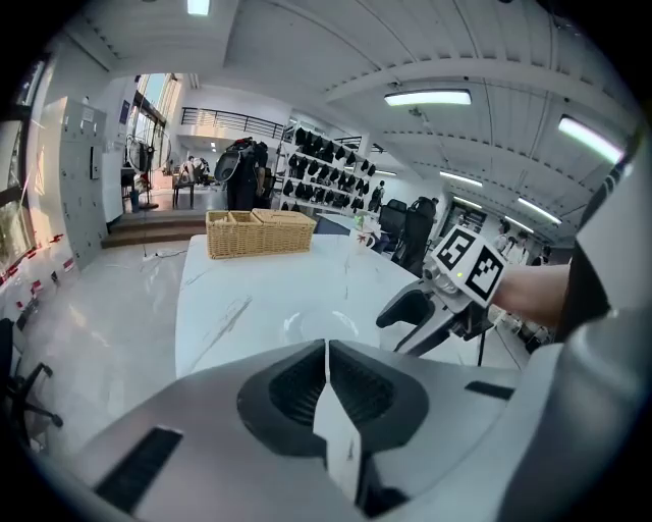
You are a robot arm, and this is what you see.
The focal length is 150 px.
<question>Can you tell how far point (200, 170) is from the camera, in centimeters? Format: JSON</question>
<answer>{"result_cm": 216.9}</answer>
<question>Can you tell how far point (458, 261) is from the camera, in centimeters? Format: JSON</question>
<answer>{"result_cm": 14.9}</answer>
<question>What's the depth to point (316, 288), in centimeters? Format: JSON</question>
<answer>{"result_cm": 34.2}</answer>
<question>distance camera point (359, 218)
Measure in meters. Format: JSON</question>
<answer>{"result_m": 0.546}</answer>
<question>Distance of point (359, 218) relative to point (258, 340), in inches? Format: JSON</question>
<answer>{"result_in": 19.6}</answer>
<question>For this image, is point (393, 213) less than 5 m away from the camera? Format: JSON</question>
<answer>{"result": true}</answer>
